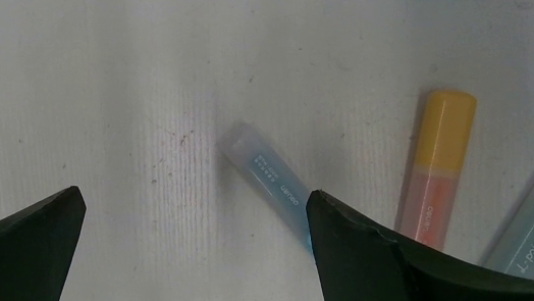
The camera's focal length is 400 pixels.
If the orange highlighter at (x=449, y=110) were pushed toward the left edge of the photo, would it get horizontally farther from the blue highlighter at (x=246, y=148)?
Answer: No.
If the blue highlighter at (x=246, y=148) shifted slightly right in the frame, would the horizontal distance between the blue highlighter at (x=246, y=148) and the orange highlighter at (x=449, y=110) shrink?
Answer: Yes.
